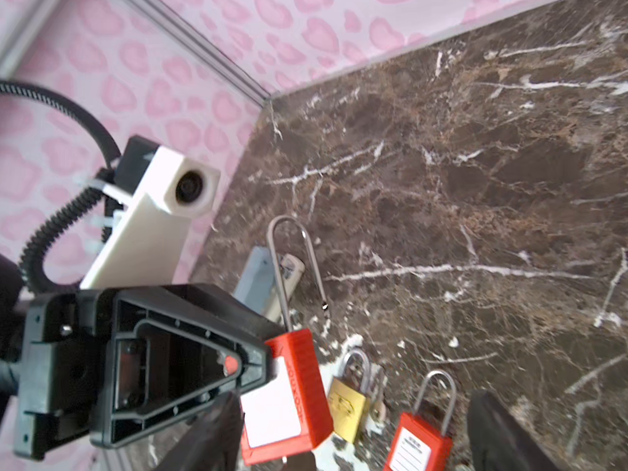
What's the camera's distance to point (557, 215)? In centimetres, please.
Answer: Roughly 24.8 cm.
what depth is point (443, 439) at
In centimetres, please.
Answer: Roughly 24.5 cm.
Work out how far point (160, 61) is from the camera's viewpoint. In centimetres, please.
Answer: Roughly 72.4 cm.
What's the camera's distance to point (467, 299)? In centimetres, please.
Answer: Roughly 28.1 cm.
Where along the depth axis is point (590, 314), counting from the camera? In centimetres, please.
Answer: Roughly 21.3 cm.
